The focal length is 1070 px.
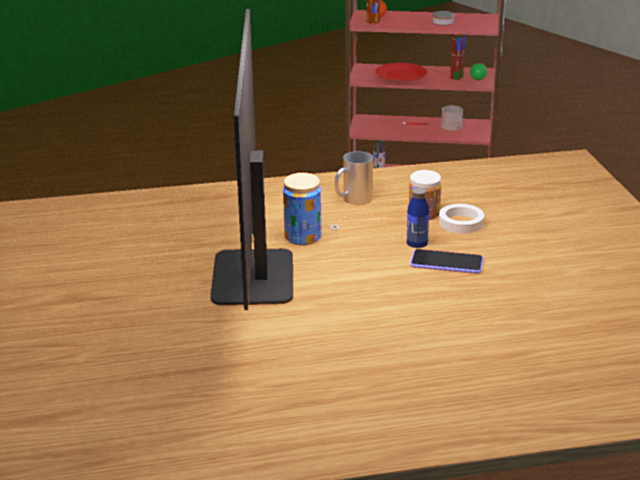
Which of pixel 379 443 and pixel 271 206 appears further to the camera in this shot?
pixel 271 206

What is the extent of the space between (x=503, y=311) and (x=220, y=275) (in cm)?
59.1

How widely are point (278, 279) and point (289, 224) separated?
175 mm

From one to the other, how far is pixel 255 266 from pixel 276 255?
0.12m

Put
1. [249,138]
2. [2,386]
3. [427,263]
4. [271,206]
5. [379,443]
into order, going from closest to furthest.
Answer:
[379,443], [2,386], [249,138], [427,263], [271,206]

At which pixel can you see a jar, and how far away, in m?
(302, 209), 2.331 m

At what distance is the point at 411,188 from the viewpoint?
2456 mm

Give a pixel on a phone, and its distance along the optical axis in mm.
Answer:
[447,261], 2294 mm

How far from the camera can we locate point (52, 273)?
2.28m

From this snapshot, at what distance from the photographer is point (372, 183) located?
255.3cm

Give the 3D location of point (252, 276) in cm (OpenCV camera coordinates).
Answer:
(-14.2, 7.7, 224.4)

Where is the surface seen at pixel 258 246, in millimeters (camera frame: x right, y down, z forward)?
(-126, 13, 2192)

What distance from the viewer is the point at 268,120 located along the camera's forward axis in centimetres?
509.2

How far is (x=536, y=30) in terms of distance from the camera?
6.27 m

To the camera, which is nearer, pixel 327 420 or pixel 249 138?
pixel 327 420

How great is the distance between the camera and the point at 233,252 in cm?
233.5

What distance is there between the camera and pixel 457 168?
272.9 cm

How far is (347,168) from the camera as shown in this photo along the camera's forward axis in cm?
251.6

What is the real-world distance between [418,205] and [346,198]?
0.932 ft
